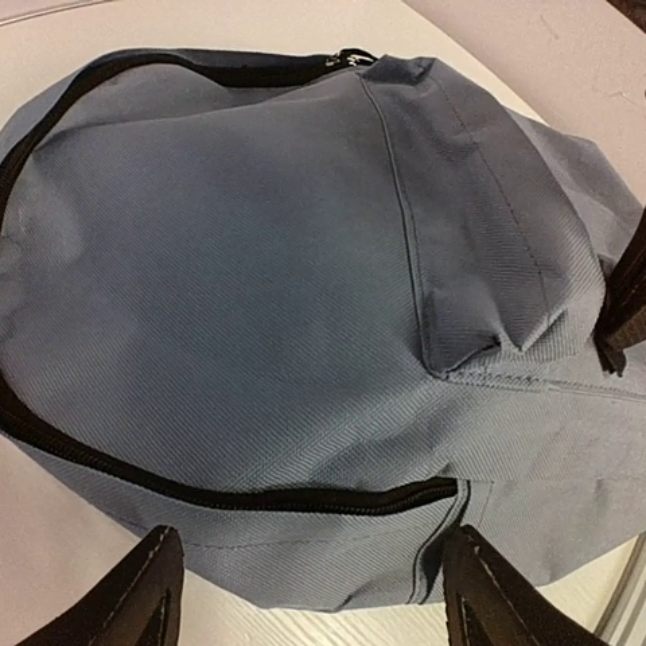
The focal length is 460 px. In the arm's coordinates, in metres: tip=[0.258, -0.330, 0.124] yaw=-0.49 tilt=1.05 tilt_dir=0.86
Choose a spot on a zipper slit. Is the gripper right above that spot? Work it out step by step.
Zipper slit: at (311, 501)
Going straight down, the gripper lands at: (271, 553)
Gap right in the picture ~ 0.009 m
Gap up in the picture ~ 0.016 m
Picture right, in the arm's axes = (cos(yaw), sin(yaw)) = (cos(-0.49), sin(-0.49)) = (0.882, -0.471)
Picture up, in the arm's axes = (-sin(yaw), cos(yaw)) = (0.471, 0.882)
Move = gap right * picture right + gap up * picture up = 0.009 * (0.882, -0.471) + 0.016 * (0.471, 0.882) = (0.015, 0.010) m
Goal = tip + move = (0.258, -0.330) + (0.015, 0.010) = (0.273, -0.320) m
Length of the move = sqrt(0.015**2 + 0.010**2) = 0.018 m
Lined up (within 0.02 m)? 0.018 < 0.02, so yes
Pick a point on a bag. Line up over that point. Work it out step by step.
Bag: at (275, 299)
Going straight down, the gripper lands at: (271, 553)
Gap right in the picture ~ -0.007 m
Gap up in the picture ~ 0.083 m
Picture right, in the arm's axes = (cos(yaw), sin(yaw)) = (cos(-0.49), sin(-0.49)) = (0.882, -0.471)
Picture up, in the arm's axes = (-sin(yaw), cos(yaw)) = (0.471, 0.882)
Move = gap right * picture right + gap up * picture up = -0.007 * (0.882, -0.471) + 0.083 * (0.471, 0.882) = (0.033, 0.077) m
Goal = tip + move = (0.258, -0.330) + (0.033, 0.077) = (0.291, -0.253) m
Length of the move = sqrt(0.033**2 + 0.077**2) = 0.084 m
Lined up before the move (within 0.02 m)? 0.084 >= 0.02, so no
